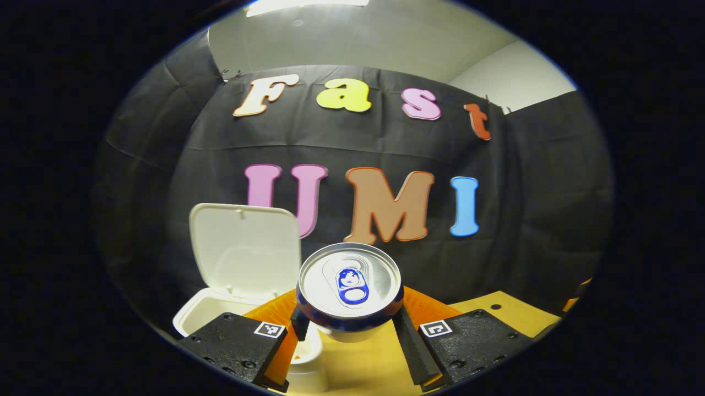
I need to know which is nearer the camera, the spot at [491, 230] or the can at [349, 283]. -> The can at [349, 283] is closer to the camera.
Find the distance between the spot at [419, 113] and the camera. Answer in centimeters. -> 62.5 centimeters or so.
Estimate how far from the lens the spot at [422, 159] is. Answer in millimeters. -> Somewhere near 597 millimeters.
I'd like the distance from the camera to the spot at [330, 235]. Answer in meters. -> Somewhere near 0.576 meters.
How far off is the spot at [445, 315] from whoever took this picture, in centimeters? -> Close to 6.6 centimeters.
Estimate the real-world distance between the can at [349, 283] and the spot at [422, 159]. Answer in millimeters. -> I'd say 619 millimeters.
